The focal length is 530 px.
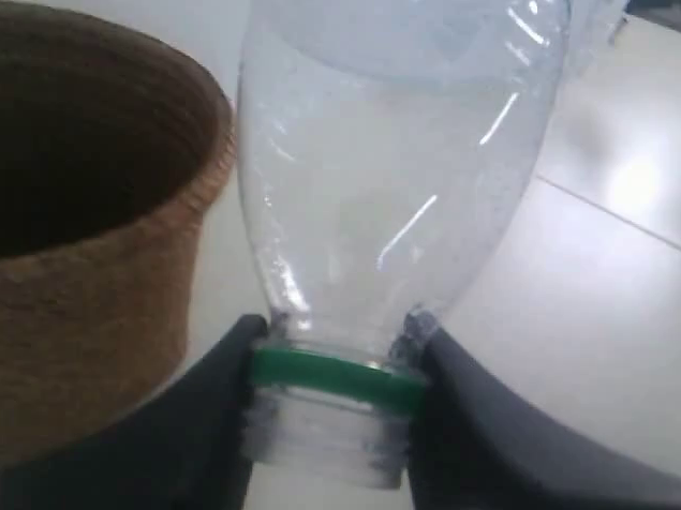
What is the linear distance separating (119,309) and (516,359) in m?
0.375

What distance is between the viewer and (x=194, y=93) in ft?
1.198

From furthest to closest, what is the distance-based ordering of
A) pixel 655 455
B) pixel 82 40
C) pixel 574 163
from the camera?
1. pixel 574 163
2. pixel 655 455
3. pixel 82 40

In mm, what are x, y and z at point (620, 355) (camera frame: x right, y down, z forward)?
(283, 101, 547)

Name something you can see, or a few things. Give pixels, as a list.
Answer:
- plain green neck ring [335, 373]
- tilted plastic water bottle [394, 180]

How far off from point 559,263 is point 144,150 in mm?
497

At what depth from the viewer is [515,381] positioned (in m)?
0.500

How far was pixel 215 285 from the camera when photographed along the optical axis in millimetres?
531

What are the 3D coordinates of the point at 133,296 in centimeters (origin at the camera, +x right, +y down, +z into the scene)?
(-11.9, 2.4, 30.7)

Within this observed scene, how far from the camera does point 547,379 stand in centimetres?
50.9

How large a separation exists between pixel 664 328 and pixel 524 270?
153 mm

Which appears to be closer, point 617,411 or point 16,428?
point 16,428

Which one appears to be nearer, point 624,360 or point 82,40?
point 82,40

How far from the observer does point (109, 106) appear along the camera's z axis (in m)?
0.426

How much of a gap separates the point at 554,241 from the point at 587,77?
22.43 inches

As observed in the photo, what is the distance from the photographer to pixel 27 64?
402mm

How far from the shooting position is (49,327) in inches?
10.99

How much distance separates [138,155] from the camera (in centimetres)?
44.3
